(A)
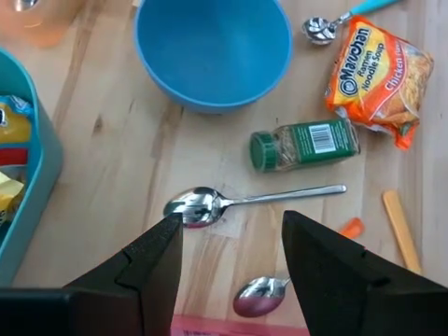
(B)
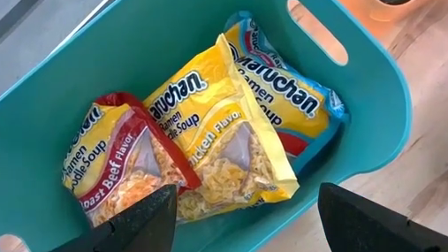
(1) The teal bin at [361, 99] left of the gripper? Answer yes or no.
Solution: no
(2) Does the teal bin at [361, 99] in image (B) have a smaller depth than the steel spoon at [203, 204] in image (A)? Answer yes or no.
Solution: yes
